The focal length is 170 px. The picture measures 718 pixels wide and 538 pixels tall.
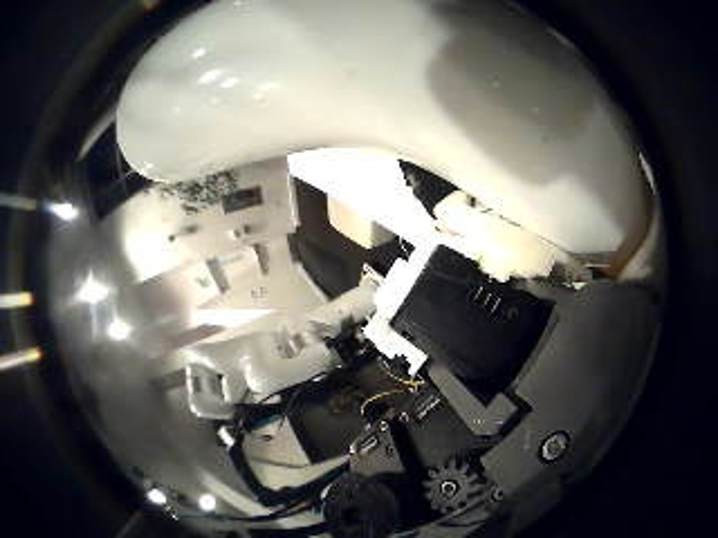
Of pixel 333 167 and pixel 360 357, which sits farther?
pixel 333 167

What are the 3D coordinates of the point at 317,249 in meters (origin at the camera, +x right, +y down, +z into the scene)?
(-0.645, -0.248, 2.766)

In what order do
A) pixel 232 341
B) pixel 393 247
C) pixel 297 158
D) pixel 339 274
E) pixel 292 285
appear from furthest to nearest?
pixel 292 285, pixel 339 274, pixel 393 247, pixel 297 158, pixel 232 341

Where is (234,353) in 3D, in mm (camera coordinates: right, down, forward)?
(-273, 197, 302)

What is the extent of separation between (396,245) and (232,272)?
3.243m

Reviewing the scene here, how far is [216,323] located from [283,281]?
6.446 ft

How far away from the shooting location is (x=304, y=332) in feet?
1.301

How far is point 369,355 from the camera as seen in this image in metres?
0.441

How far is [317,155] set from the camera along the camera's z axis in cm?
70.7

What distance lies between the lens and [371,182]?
1.631 ft

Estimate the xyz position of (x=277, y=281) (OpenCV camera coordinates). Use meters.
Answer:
(-1.698, 0.350, 3.442)

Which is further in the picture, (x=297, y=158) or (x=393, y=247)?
(x=393, y=247)

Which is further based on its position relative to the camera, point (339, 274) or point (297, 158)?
point (339, 274)

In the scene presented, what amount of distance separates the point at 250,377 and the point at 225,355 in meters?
0.085

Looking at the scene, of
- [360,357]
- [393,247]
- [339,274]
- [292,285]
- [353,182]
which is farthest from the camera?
[292,285]

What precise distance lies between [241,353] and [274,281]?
3471 mm

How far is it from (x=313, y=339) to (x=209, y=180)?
2.249 meters

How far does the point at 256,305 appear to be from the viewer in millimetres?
3095

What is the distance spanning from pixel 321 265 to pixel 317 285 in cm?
78.3

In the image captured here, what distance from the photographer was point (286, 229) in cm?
316.0

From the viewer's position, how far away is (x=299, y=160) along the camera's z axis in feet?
2.894

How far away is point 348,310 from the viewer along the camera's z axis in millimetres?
475

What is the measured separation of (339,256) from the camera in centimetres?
222.0
